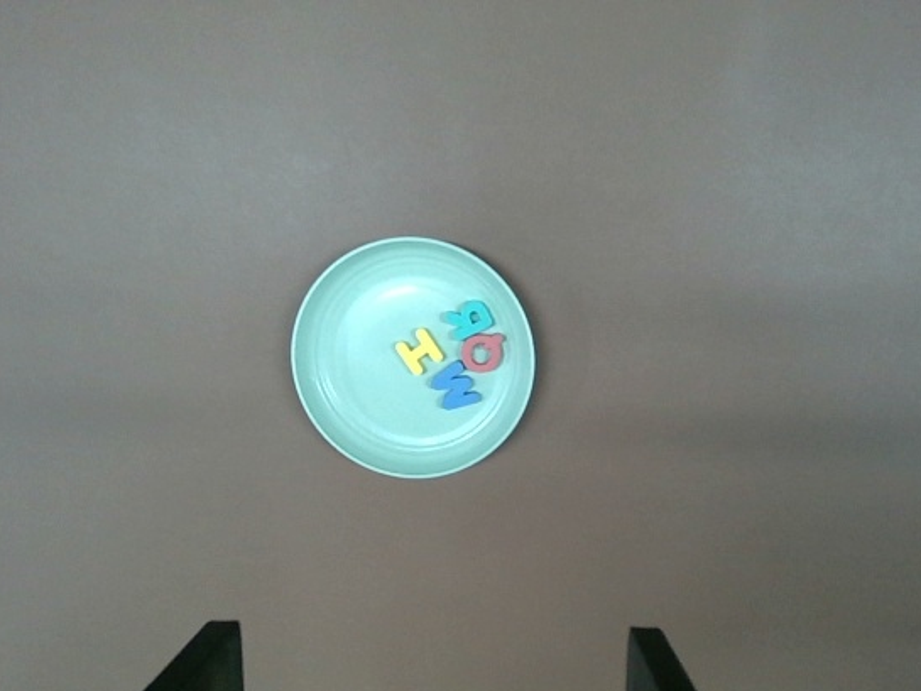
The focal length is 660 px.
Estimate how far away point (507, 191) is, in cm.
52.2
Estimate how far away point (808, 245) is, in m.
0.522
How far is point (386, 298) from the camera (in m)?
0.544
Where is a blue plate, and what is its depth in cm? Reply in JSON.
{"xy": [406, 423], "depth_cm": 56.9}
